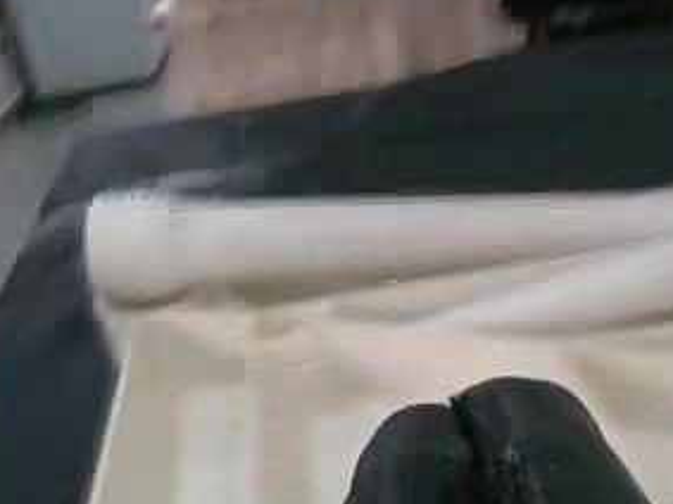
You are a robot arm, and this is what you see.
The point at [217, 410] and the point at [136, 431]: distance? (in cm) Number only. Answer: 3.3
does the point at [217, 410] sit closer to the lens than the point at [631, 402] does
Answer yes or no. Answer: no
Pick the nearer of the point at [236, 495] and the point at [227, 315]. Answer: point at [236, 495]
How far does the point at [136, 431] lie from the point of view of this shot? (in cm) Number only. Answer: 34.5
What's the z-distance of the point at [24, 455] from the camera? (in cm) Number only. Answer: 37.0
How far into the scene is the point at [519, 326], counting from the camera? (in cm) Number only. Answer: 35.7
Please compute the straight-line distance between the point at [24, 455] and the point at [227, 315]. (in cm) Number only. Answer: 9.6
